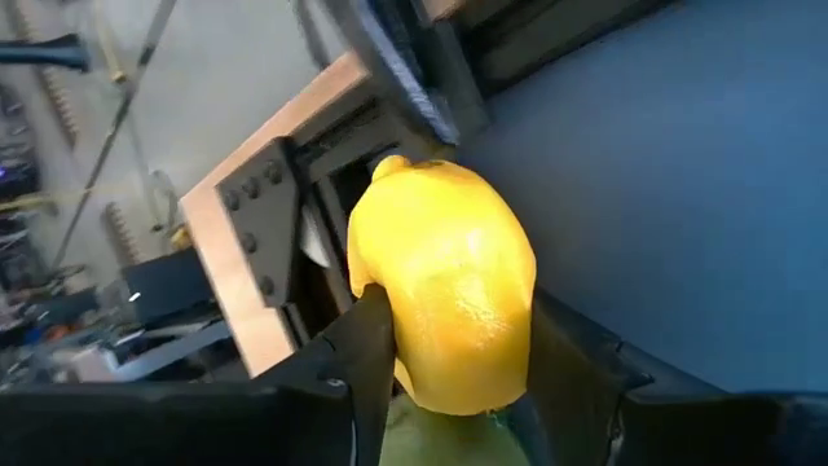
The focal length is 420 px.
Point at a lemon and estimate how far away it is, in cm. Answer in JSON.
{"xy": [437, 244], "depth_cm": 8.7}
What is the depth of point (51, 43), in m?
2.686
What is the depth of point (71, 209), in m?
3.506
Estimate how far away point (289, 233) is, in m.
0.157
